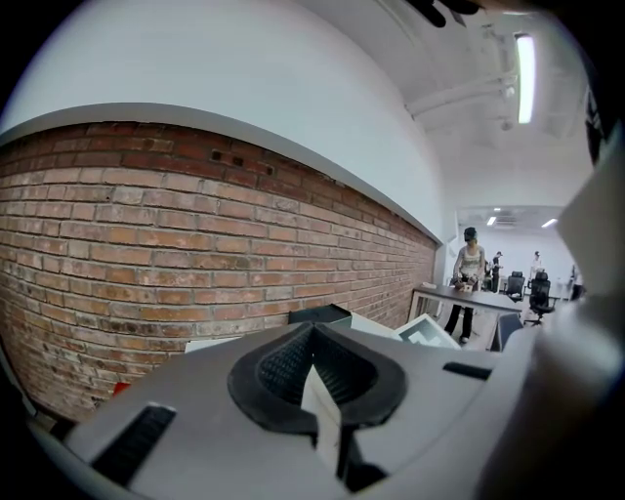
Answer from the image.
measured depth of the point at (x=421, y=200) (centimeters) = 119.6
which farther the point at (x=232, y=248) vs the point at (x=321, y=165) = point at (x=321, y=165)
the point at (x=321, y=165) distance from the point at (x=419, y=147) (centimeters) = 163.3
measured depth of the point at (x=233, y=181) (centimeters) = 44.7
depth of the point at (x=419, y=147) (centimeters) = 127.7
